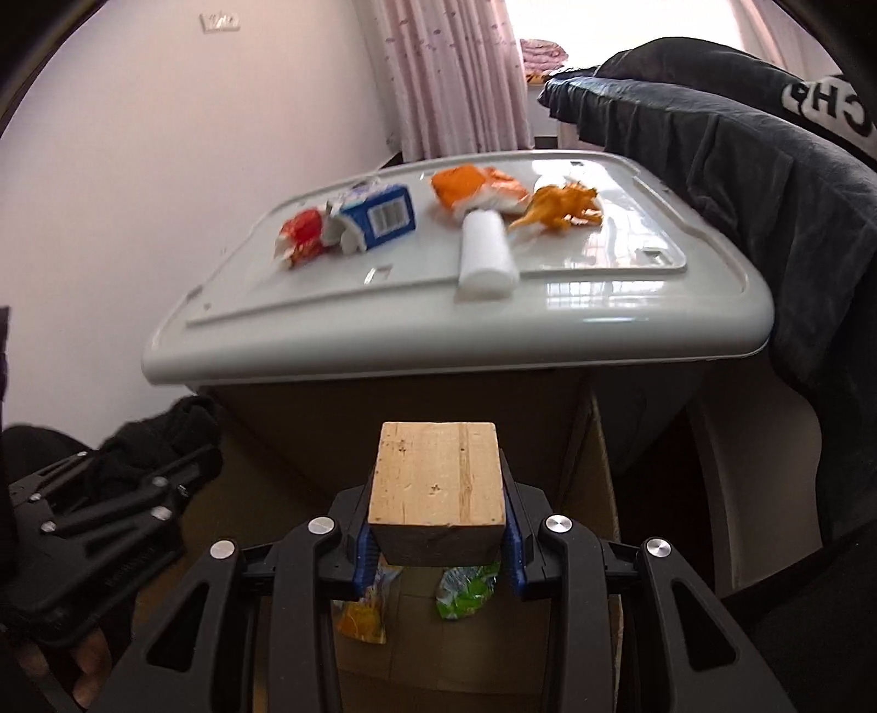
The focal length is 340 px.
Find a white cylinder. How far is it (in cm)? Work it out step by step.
Position in the image: (485, 253)
Endpoints: (460, 255), (512, 255)
Apparent span = 512 − 460 = 52 px
Actual span ≈ 3.5 cm
Depth = focal length × actual span ÷ apparent span = 340 × 3.5 ÷ 52 = 22.9 cm
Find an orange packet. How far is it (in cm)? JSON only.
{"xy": [477, 189], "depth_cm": 27.5}
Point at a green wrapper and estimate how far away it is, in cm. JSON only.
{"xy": [466, 592], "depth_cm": 34.7}
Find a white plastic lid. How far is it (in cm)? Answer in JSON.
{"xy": [383, 340], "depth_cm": 20.1}
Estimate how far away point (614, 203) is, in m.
0.292
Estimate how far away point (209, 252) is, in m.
0.648
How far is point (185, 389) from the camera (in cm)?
59.2
